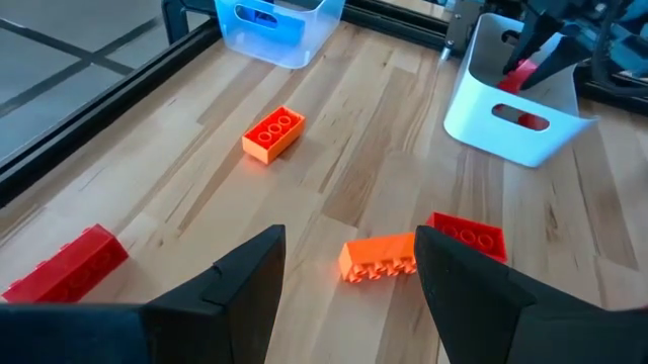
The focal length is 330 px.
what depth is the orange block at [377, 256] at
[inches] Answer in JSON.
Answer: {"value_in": 9.8}
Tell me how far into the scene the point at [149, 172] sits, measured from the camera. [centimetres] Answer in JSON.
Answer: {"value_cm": 30.3}
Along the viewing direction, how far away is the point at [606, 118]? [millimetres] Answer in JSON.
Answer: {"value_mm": 473}
